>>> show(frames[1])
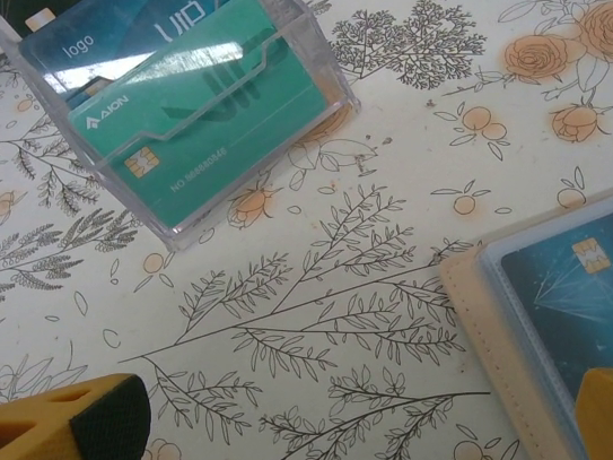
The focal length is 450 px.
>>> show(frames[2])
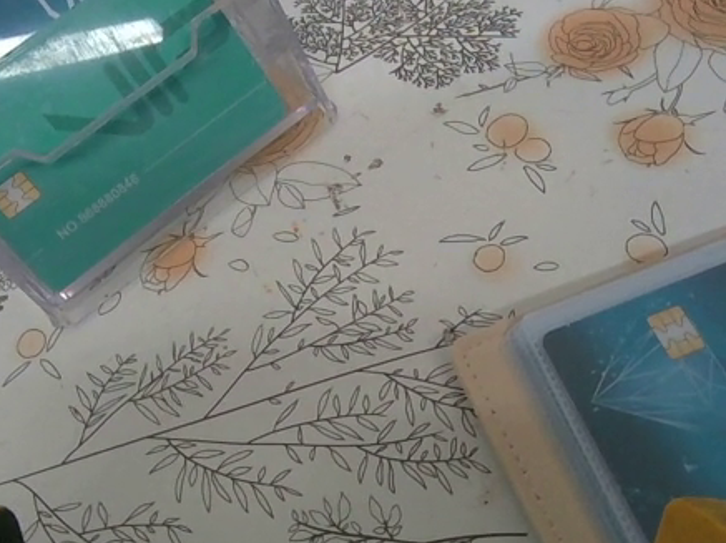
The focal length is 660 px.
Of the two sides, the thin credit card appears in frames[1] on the right.
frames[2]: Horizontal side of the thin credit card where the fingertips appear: left
